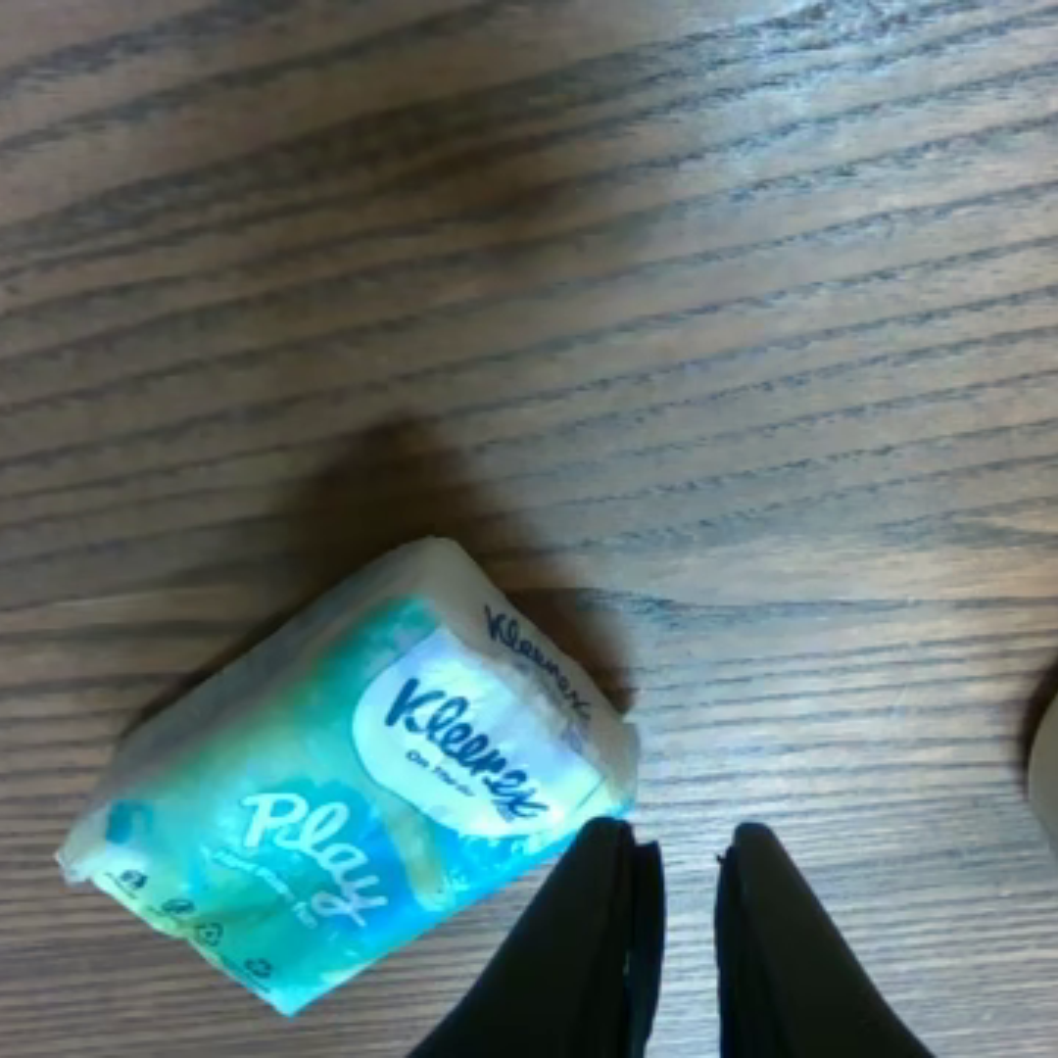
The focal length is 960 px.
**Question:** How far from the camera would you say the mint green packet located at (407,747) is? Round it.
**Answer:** The mint green packet located at (407,747) sits about 13 cm away.

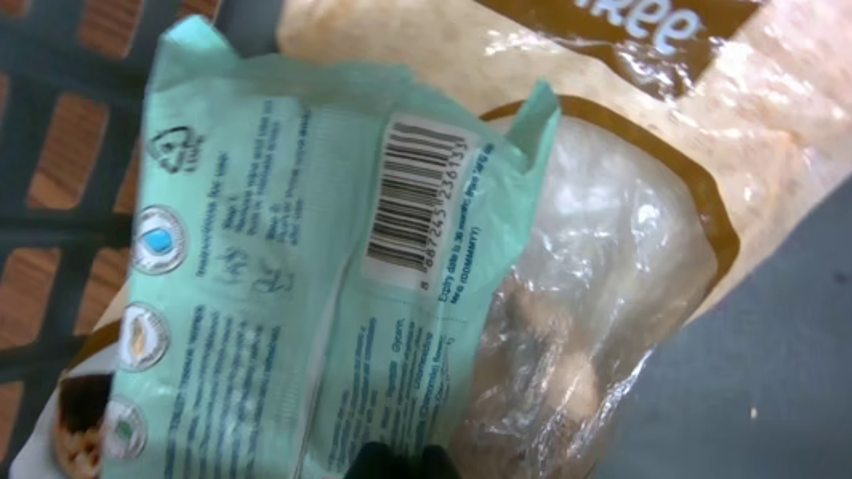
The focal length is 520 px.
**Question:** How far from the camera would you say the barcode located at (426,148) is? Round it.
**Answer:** The barcode located at (426,148) sits about 9 cm away.

